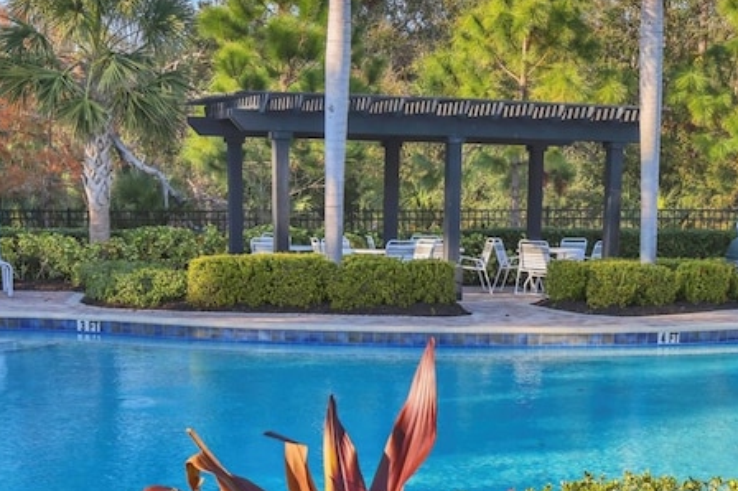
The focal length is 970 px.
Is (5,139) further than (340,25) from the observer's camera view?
Yes

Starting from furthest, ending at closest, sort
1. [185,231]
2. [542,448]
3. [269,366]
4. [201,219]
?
[201,219]
[185,231]
[269,366]
[542,448]

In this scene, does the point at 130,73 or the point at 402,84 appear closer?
the point at 130,73

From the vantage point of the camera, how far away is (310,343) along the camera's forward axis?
10.8m

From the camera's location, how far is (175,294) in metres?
12.3

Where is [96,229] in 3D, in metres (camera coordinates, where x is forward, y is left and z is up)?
(14.34, 4.05, 0.23)

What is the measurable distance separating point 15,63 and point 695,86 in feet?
39.9

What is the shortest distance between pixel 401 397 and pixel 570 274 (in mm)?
4775

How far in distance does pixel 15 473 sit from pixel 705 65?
16.3 m

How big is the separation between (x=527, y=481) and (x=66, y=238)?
9.53 m

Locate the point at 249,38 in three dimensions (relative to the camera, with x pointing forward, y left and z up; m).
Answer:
(17.73, 2.20, 3.81)

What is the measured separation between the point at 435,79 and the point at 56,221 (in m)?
7.49

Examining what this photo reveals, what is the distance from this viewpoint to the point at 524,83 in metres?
18.1

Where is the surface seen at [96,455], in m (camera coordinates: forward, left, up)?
(6.74, 1.89, -1.45)

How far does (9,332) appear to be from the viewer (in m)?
11.4

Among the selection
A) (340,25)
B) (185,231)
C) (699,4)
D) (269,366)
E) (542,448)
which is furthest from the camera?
(699,4)

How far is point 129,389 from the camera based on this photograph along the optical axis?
874cm

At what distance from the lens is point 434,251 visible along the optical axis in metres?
14.2

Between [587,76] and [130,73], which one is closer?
[130,73]

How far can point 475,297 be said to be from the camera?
14.0 m

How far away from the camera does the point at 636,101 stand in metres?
19.9

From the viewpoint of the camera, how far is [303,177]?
22803 millimetres

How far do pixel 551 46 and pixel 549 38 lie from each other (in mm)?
211
